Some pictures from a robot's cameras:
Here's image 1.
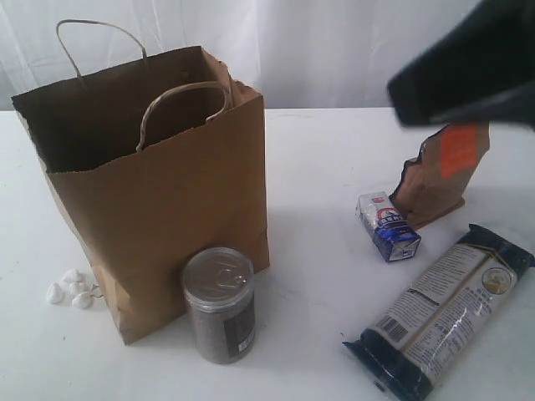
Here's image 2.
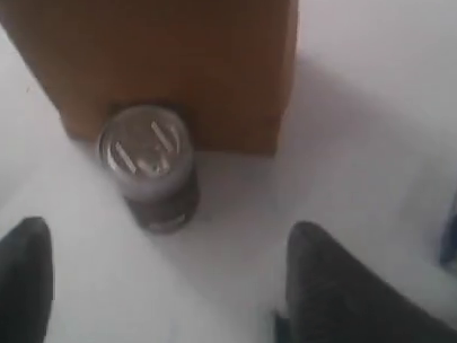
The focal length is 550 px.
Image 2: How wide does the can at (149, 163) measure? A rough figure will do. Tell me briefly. Best guess: 0.06 m.
